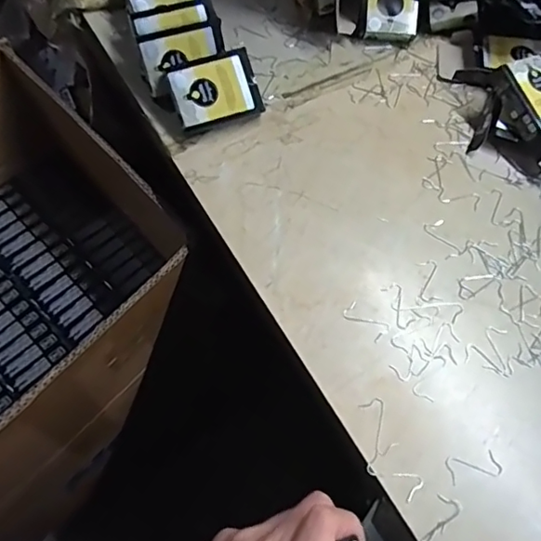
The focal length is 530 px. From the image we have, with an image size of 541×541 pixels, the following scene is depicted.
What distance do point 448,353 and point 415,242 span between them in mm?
93

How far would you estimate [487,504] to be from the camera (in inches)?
13.08

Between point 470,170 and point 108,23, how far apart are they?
370 mm

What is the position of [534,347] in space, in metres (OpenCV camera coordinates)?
(0.194, 0.056, 0.382)

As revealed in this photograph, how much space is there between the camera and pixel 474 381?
36.9 cm

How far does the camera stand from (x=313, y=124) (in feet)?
1.556

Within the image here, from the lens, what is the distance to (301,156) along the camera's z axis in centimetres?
45.9

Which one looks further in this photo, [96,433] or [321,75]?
[96,433]

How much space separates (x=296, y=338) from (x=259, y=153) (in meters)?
0.172

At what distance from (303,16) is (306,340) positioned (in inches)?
13.14

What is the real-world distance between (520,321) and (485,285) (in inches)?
1.41

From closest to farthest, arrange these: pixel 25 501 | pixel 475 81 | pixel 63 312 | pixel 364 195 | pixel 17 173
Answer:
pixel 364 195 → pixel 475 81 → pixel 25 501 → pixel 63 312 → pixel 17 173

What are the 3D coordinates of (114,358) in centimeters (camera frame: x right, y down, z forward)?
(-13.8, 7.8, 48.2)

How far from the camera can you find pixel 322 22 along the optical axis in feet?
1.705

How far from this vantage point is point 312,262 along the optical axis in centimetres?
41.1

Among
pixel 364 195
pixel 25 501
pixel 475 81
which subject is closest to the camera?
pixel 364 195

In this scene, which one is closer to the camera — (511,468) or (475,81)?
(511,468)

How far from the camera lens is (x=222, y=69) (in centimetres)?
44.7

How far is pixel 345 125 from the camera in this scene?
47.5 centimetres

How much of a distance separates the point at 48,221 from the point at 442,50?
1.638ft

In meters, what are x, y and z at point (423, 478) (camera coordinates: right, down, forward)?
(0.099, 0.134, 0.340)

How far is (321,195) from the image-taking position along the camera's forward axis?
0.438 meters

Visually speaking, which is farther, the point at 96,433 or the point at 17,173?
the point at 17,173
